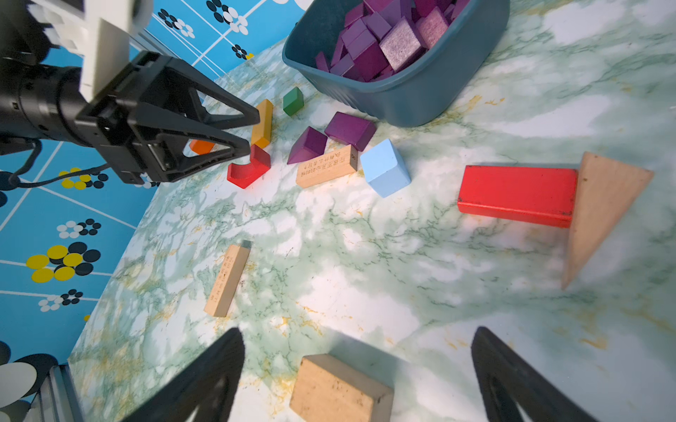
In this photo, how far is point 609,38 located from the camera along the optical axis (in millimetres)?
167

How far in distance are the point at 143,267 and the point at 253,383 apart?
372 mm

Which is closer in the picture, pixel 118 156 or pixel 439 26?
pixel 118 156

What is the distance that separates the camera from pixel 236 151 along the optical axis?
0.220m

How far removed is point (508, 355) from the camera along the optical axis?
7.6cm

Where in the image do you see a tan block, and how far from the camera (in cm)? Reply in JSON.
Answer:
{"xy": [340, 391], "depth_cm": 14.0}

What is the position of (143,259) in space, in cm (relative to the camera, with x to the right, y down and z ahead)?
(-39.4, 9.4, 44.7)

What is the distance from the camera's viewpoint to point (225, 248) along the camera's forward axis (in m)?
0.311

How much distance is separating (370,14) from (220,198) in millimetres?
329

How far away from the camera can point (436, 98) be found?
19.0 centimetres

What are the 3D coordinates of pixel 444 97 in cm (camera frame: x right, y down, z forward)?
(7.6, -8.4, 19.4)

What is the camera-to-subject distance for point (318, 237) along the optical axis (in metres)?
0.235

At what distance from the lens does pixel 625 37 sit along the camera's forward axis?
162mm

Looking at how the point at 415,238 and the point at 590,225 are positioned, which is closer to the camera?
the point at 590,225

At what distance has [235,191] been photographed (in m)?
0.354

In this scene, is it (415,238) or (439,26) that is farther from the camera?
(439,26)

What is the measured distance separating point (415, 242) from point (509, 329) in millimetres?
74

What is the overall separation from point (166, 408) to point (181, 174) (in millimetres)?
205
